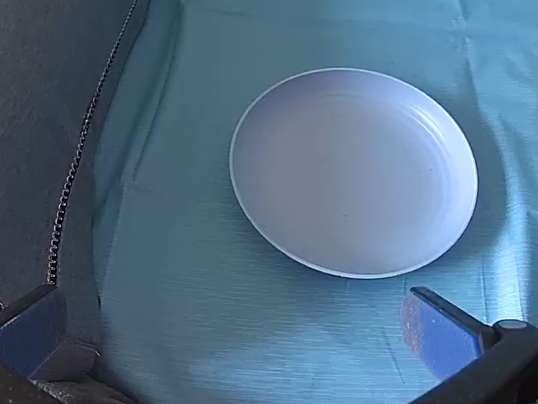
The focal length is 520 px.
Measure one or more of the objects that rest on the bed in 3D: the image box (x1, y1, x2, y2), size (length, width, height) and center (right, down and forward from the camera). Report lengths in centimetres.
light blue plate: [230, 68, 478, 278], [19.5, 18.3, 1.9], [7.1, -2.9, 41.1] cm

